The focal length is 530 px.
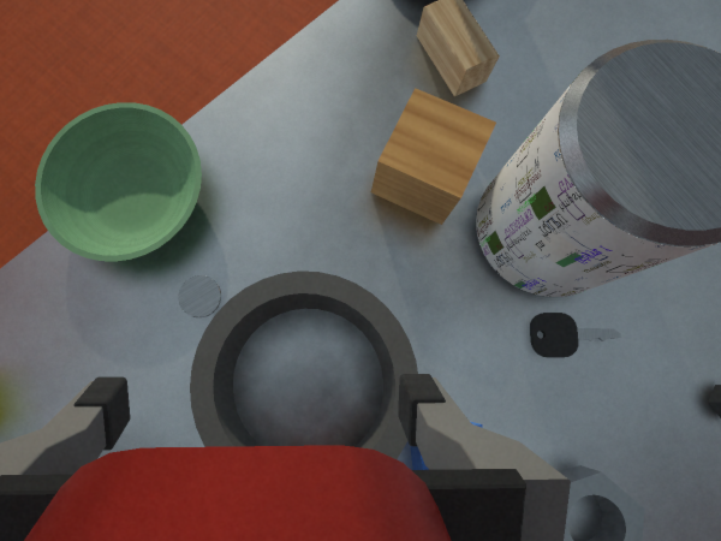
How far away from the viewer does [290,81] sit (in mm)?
301

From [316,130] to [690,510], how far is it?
0.858 ft

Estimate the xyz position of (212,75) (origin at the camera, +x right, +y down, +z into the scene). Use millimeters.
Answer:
(-86, -113, 300)

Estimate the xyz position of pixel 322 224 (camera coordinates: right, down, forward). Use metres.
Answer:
(-0.021, -0.025, 0.285)

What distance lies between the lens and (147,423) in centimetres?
25.8

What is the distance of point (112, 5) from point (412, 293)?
0.25 metres

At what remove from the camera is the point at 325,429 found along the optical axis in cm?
26.3

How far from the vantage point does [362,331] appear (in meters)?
0.27

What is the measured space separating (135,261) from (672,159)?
24.0 cm

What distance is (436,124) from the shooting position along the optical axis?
255 millimetres

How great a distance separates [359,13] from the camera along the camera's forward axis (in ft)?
1.03

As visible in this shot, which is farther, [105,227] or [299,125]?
[299,125]

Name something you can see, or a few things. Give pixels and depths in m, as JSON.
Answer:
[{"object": "coin", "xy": [200, 296], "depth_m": 0.270}, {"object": "block", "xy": [430, 156], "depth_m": 0.251}, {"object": "key", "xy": [562, 334], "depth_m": 0.278}, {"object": "bowl", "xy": [118, 182], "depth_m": 0.278}, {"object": "can", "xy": [636, 170], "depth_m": 0.181}]

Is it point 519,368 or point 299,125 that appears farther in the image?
point 299,125

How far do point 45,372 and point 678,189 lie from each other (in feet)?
0.94

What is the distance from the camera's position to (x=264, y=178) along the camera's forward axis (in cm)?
28.8

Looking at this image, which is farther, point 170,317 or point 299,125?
point 299,125

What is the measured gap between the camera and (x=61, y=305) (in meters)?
0.27
